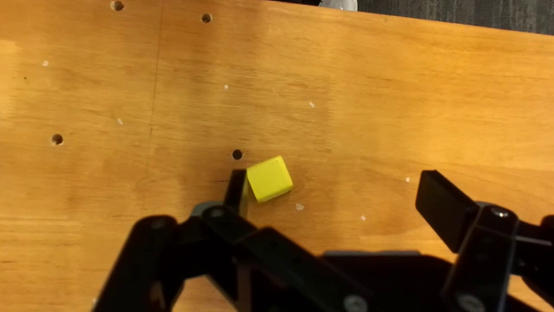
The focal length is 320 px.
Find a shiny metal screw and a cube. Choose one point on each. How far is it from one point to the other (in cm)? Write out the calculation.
Shiny metal screw: at (499, 212), depth ≈ 11.7 cm
Cube: at (268, 179), depth ≈ 27.0 cm
Difference in the image plane ≈ 9.0 cm
Depth difference = 27.0 − 11.7 = 15.3 cm
Distance = √(difference in the image plane² + depth difference²) = √(9.0² + 15.3²) = 17.8 cm
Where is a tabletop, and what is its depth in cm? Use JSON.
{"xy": [376, 143], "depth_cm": 31.2}
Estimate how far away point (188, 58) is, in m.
0.301
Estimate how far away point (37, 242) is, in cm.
28.0
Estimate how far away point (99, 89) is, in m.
0.292
